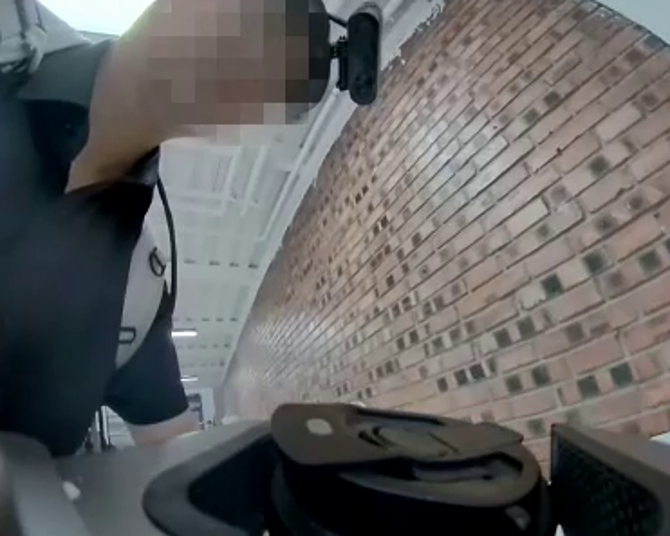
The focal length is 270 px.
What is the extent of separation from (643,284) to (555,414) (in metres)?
0.342

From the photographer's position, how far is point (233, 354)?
4711 millimetres

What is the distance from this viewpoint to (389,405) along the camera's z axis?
935 mm

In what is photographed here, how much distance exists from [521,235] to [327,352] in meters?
1.126

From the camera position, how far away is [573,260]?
0.431 metres

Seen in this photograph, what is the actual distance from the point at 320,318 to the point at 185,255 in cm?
217.1

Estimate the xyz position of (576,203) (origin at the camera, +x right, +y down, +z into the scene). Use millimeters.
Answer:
(504, -157, 432)

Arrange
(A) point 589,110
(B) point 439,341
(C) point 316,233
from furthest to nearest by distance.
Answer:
1. (C) point 316,233
2. (B) point 439,341
3. (A) point 589,110

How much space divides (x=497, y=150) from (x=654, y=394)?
2.297ft

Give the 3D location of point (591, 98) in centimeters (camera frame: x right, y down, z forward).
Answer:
(54.9, -42.3, 39.8)

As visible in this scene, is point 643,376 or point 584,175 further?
point 584,175

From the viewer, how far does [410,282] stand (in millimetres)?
894

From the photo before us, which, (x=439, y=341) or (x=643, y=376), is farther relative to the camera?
(x=439, y=341)

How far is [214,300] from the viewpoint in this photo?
3.615m

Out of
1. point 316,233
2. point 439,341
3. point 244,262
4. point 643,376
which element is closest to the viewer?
point 643,376

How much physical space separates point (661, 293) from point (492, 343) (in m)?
0.408

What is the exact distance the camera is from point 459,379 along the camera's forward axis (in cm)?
66.8

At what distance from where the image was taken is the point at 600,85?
376mm

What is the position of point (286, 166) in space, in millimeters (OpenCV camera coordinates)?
(-376, -741, 2040)

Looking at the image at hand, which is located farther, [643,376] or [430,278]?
[430,278]

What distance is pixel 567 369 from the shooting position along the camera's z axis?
41.0 cm

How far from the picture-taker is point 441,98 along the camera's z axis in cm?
85.2

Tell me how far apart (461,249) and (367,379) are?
67.3 centimetres
